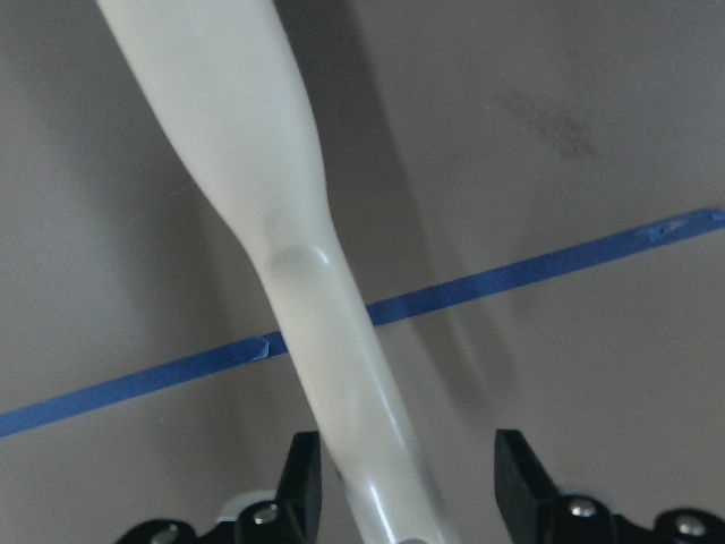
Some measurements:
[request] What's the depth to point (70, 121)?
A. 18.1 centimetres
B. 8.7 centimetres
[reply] A
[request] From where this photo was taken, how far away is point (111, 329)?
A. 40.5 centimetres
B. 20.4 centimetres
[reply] B
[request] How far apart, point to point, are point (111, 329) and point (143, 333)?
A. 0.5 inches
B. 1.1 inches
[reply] A
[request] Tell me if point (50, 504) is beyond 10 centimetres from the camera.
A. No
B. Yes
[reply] B
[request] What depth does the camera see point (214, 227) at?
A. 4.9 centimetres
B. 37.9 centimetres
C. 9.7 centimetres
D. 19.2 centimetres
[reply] D
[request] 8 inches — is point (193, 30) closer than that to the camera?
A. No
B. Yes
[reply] B
